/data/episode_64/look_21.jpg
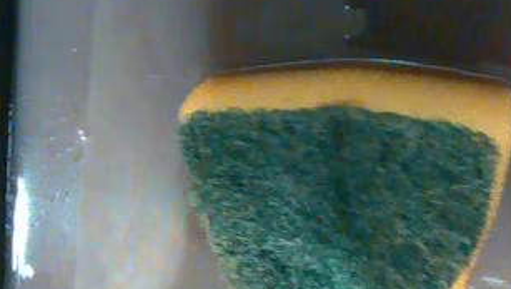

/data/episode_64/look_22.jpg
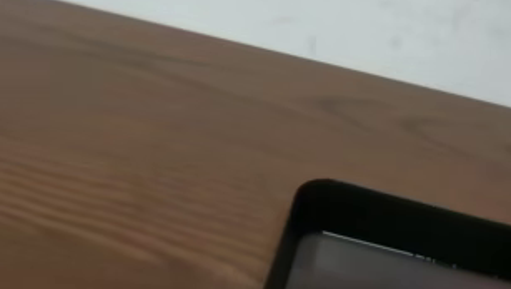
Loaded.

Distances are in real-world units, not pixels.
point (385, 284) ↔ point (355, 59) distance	323 millimetres
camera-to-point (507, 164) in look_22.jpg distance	475 millimetres
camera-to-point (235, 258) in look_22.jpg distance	338 millimetres
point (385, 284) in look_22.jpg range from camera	329 millimetres
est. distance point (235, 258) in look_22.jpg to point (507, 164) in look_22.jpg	284 millimetres
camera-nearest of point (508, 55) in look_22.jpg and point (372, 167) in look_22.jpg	point (372, 167) in look_22.jpg
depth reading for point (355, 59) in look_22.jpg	595 millimetres
